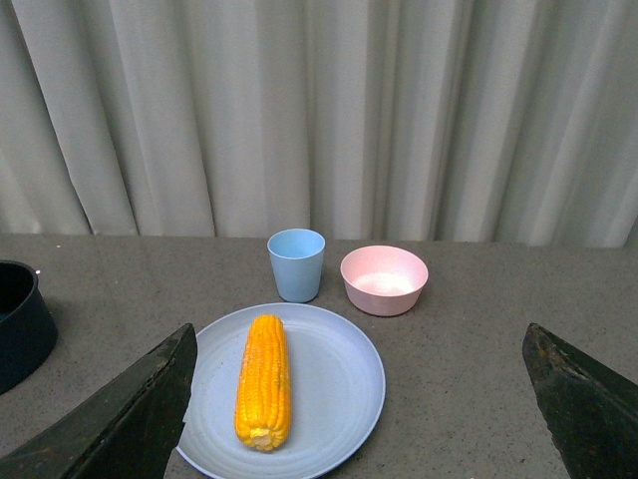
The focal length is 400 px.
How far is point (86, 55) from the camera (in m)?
0.571
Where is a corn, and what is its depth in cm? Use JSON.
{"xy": [262, 406], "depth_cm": 35.1}
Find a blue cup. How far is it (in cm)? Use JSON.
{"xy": [295, 249], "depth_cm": 56.9}
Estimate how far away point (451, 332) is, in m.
0.499
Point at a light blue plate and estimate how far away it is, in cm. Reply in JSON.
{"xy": [337, 376], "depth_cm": 43.3}
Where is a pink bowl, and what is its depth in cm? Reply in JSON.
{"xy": [384, 276], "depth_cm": 59.4}
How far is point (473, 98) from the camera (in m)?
0.609
